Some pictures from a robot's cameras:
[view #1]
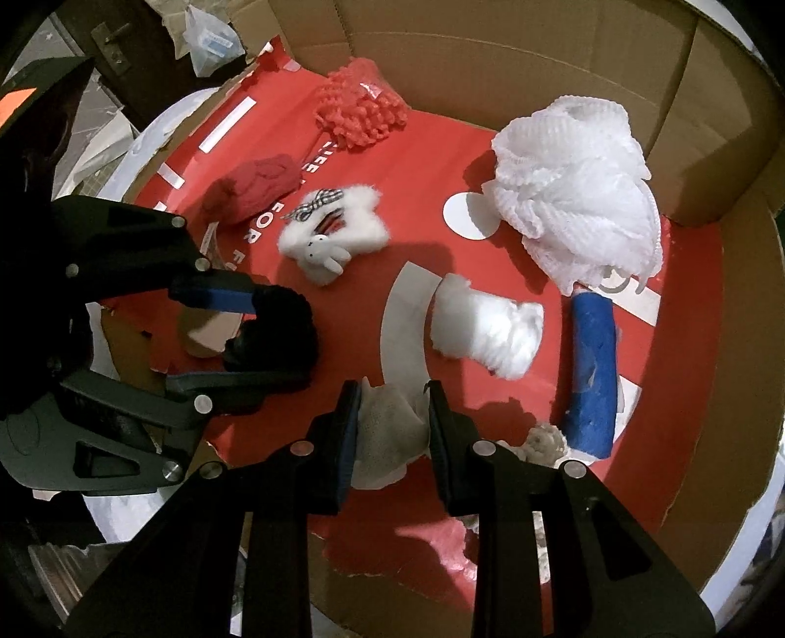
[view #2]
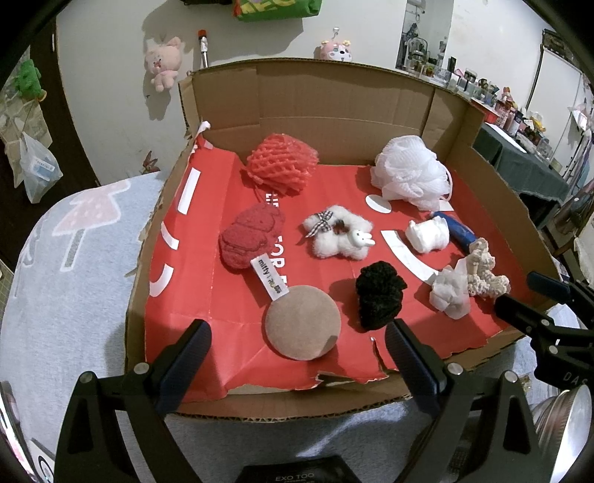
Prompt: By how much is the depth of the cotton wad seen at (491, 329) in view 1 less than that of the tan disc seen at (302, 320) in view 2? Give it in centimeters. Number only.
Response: 3.7

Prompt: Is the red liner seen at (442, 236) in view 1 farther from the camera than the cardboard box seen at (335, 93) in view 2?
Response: No.

